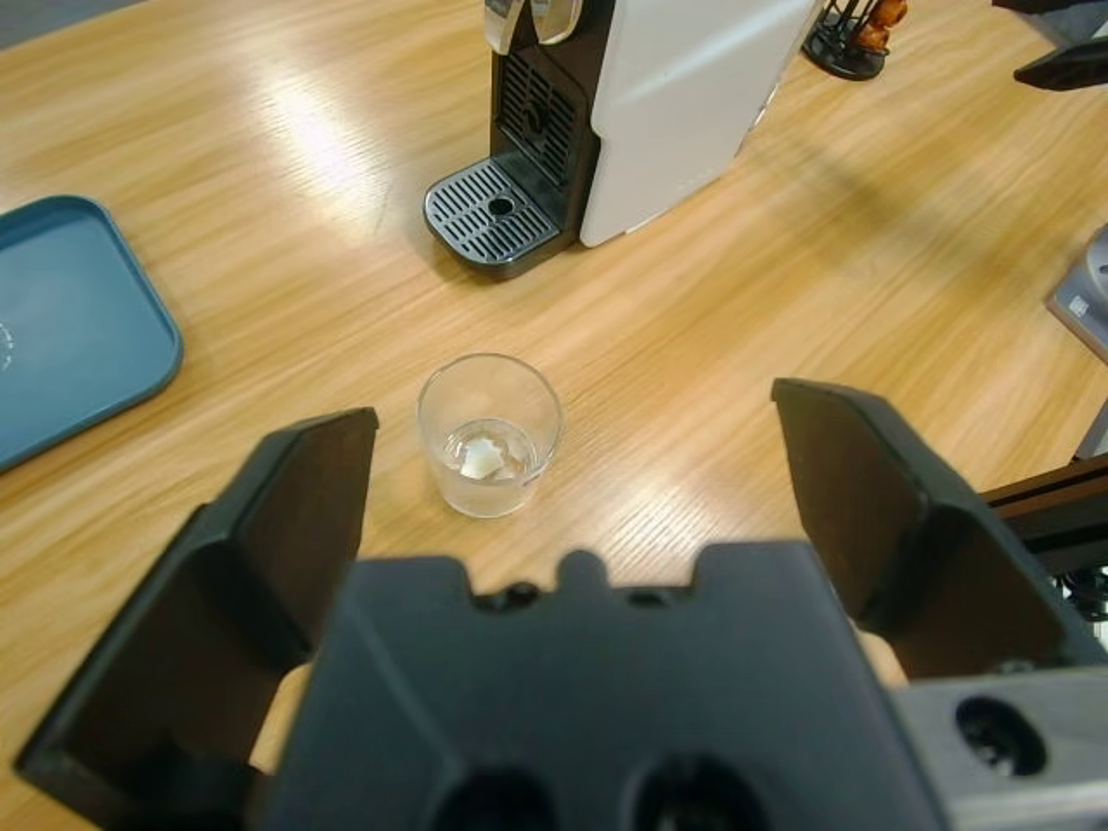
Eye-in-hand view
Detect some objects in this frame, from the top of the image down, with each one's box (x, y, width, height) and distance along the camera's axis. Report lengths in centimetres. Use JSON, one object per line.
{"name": "white coffee machine", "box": [424, 0, 395, 279], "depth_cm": 28.7}
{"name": "black wire rack", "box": [803, 0, 85, 80], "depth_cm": 54.9}
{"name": "blue tray", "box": [0, 196, 184, 275], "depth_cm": 30.6}
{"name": "clear glass cup", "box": [417, 353, 147, 165], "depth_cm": 33.5}

